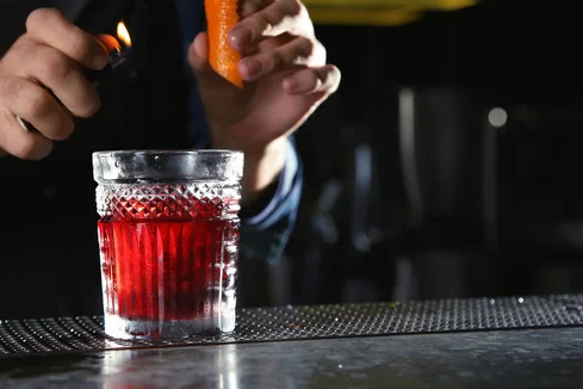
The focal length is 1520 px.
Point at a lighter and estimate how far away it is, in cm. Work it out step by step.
Pixel: (106, 70)
Endpoints: (25, 130), (128, 36)
Size in pixels = sqrt((128 - 25)^2 + (130 - 36)^2) = 139 px
Real size ≈ 8.4 cm
Depth = focal length * real size / size in pixels = 1520 * 8.4 / 139 = 91.9 cm
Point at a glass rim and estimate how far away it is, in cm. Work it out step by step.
Pixel: (167, 165)
Endpoints: (93, 166), (243, 164)
Size in pixels = sqrt((243 - 93)^2 + (166 - 164)^2) = 150 px
Real size ≈ 8.2 cm
Depth = focal length * real size / size in pixels = 1520 * 8.2 / 150 = 83.1 cm
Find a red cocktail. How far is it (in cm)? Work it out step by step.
Pixel: (168, 241)
Endpoints: (168, 153), (168, 337)
Size in pixels = 337 - 153 = 184 px
Real size ≈ 10.1 cm
Depth = focal length * real size / size in pixels = 1520 * 10.1 / 184 = 83.4 cm
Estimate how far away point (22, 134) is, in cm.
96.7
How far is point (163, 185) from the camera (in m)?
0.834
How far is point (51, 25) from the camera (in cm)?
91.9
